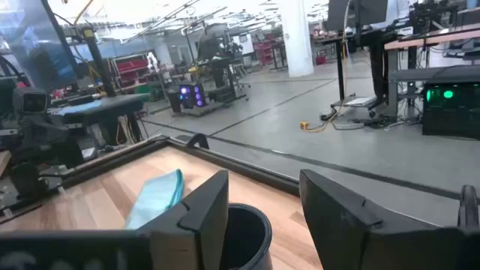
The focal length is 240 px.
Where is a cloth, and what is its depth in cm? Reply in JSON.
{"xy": [160, 194], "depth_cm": 48.3}
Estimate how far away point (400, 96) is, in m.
2.71
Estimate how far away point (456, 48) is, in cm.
318.7
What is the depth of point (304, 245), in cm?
30.7
